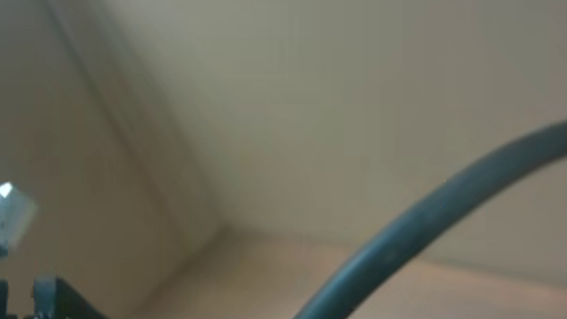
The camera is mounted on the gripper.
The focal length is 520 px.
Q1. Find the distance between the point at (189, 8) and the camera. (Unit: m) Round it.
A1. About 0.82 metres

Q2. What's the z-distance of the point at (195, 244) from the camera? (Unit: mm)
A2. About 1100 millimetres

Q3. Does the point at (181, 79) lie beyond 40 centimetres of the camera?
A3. Yes

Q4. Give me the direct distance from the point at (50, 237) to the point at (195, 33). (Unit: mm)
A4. About 444 millimetres

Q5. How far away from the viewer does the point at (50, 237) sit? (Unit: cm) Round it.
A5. About 90 centimetres

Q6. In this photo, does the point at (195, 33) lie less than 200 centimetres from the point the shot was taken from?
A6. Yes

